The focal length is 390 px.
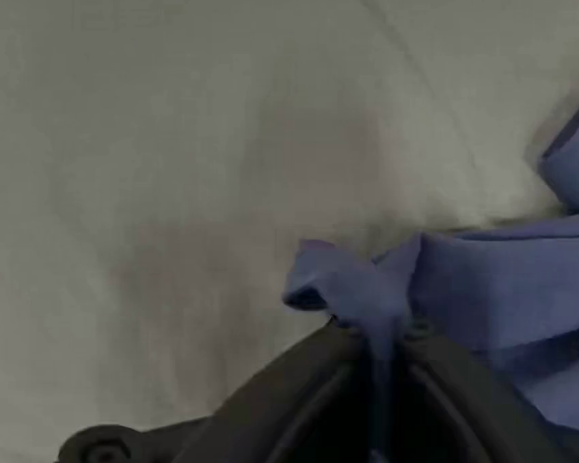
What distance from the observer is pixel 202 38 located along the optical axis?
0.169m

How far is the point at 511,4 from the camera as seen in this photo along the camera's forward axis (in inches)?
6.09

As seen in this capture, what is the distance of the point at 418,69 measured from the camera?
0.159 metres

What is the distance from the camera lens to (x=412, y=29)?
6.29 inches

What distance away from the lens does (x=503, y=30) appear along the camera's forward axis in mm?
154

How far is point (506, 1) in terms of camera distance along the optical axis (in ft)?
0.509

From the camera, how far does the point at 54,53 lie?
0.177 meters
